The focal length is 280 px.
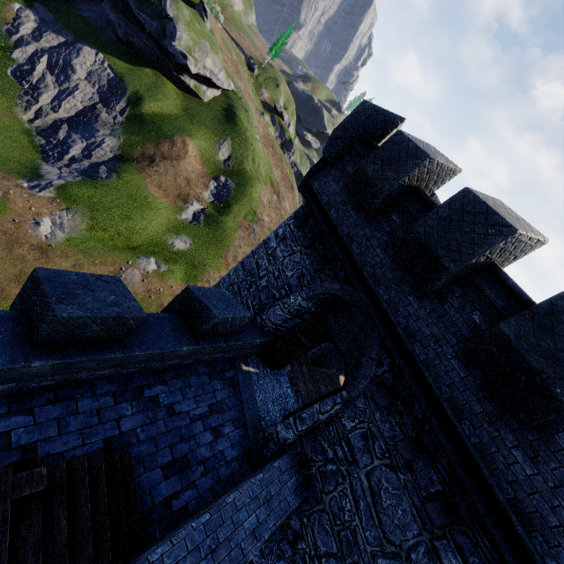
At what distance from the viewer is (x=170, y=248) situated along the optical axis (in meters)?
26.8

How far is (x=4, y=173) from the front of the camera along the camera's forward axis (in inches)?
845

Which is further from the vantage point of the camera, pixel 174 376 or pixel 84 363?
pixel 174 376

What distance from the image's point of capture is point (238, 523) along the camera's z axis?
16.7 feet

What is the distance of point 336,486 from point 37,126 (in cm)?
3904

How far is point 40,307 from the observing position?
4.25 metres

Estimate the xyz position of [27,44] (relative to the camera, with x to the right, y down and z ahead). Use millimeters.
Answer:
(-26230, -24502, 29094)

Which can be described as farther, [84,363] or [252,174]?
[252,174]

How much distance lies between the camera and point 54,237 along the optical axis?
19094 mm

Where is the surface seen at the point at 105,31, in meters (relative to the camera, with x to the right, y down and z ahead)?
(-21.48, -30.48, 34.28)

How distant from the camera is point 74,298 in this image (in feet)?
14.4

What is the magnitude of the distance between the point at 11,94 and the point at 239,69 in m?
37.6

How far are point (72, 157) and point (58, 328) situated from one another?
31.8 meters

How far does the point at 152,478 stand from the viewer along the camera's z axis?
17.7 feet

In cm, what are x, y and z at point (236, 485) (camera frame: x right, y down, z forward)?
(-100, 445, 618)

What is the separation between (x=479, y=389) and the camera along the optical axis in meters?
4.81

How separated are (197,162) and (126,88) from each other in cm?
1068

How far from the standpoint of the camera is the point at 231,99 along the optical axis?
43.6 meters

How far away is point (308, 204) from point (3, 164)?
2749cm

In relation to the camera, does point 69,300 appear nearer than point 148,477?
Yes

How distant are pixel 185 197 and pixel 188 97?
1683 centimetres

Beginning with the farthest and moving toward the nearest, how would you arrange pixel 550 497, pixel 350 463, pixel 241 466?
pixel 241 466 → pixel 350 463 → pixel 550 497

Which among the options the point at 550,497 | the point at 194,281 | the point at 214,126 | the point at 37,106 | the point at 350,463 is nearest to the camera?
the point at 550,497
